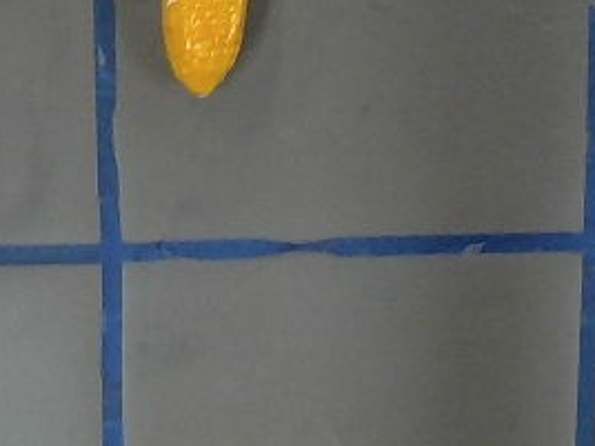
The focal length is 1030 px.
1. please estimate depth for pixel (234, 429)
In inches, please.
It's 19.9 in away.
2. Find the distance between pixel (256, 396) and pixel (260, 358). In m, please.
0.019 m
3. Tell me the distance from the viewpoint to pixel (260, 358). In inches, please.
Looks like 19.8 in.
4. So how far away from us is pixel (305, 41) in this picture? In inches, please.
It's 19.5 in away.
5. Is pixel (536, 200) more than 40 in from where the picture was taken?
Nope
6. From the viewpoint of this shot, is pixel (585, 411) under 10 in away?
Nope
